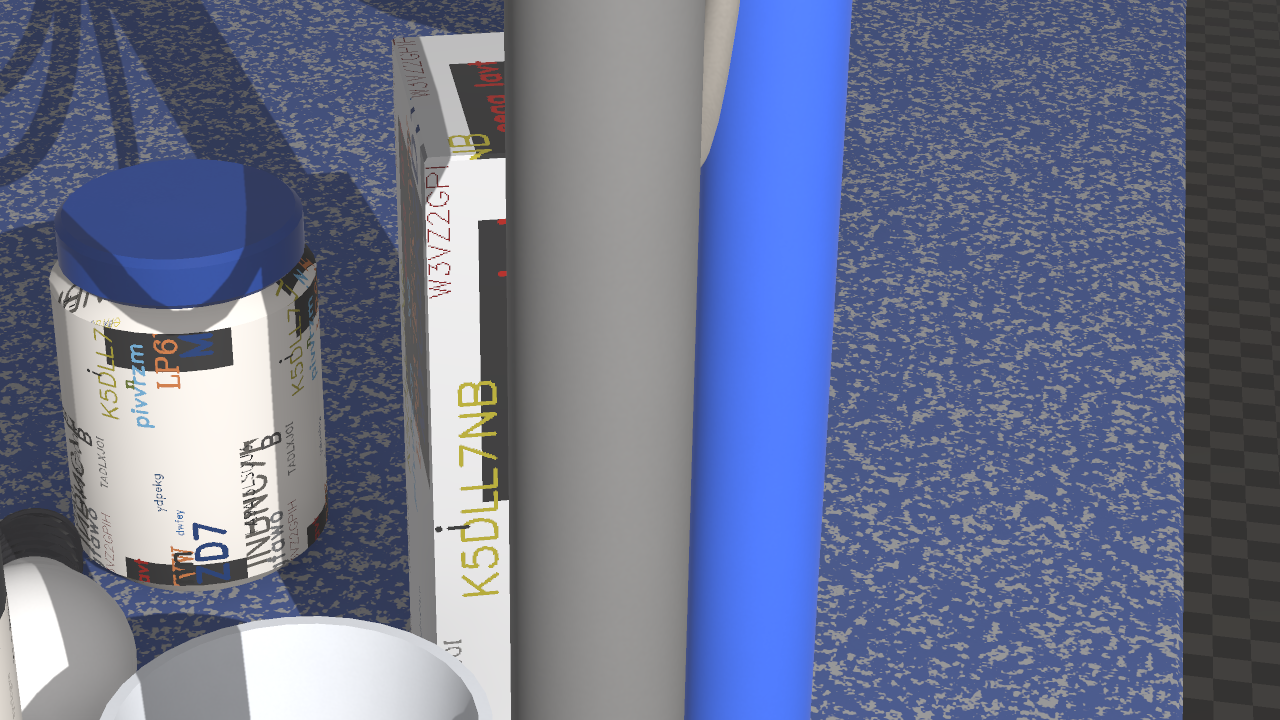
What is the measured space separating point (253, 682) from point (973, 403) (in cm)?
33.5

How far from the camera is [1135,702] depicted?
71.2 centimetres

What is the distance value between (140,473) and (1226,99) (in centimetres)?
236.7

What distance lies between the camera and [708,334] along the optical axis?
52.2cm

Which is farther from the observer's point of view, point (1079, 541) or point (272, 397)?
point (1079, 541)

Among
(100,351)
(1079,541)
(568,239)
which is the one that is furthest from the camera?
(1079,541)

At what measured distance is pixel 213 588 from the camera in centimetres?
75.0

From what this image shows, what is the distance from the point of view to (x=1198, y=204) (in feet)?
8.824

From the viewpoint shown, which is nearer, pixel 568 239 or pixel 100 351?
pixel 568 239

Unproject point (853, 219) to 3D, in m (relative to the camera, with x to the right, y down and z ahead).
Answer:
(0.080, -0.052, 0.973)

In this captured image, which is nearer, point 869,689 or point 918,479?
point 869,689

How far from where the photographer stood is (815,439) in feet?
1.751

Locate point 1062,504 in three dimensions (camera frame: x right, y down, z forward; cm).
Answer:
(12.9, 4.4, 80.0)

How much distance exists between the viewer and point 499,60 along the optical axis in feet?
1.953

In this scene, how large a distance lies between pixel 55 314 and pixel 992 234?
0.379m

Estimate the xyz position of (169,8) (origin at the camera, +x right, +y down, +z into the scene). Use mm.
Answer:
(-207, -155, 1149)

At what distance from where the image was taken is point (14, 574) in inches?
26.13

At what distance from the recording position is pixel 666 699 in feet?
1.075

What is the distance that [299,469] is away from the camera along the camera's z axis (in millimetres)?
746

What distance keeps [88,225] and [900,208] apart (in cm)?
36.5

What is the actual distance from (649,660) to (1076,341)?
0.591 meters

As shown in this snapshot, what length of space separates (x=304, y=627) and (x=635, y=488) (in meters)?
0.292

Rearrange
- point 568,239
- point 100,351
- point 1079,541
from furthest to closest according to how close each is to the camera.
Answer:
point 1079,541 > point 100,351 > point 568,239
